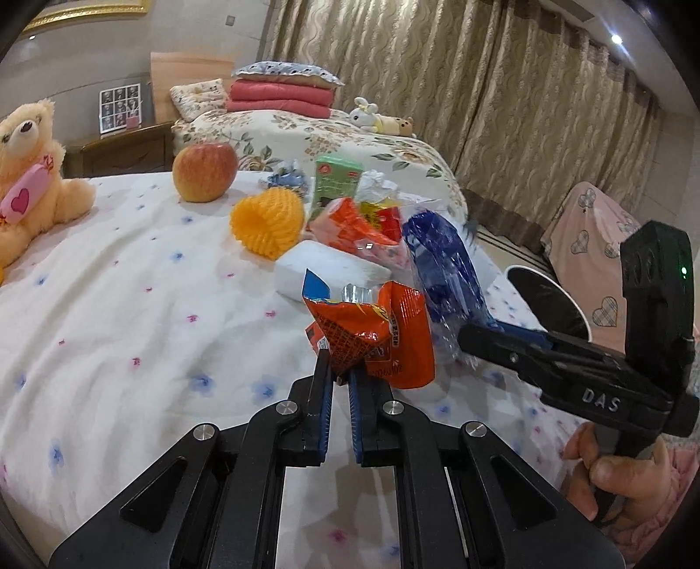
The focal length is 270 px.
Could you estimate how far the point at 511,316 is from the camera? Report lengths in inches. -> 9.9 in
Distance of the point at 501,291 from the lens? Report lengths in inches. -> 11.3 in
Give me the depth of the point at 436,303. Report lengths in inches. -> 6.1 in
